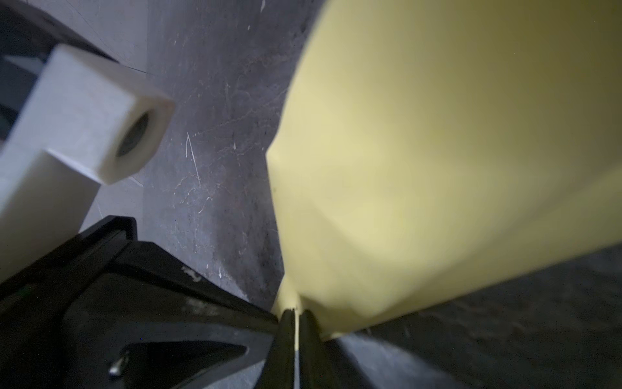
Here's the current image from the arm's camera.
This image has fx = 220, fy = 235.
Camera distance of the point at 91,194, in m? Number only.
0.092
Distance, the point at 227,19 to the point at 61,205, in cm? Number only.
14.9
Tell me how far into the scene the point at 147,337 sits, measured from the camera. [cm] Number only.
8.0
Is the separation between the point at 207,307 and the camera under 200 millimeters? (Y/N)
Y.
